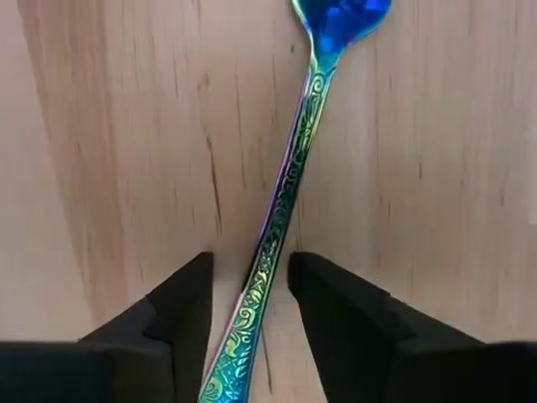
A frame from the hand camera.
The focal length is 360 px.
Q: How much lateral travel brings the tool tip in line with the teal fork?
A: Right by 0.6 inches.
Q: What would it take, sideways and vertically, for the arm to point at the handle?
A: Left by 0.4 inches, down by 1.2 inches.
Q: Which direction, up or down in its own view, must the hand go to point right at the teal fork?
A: Up.
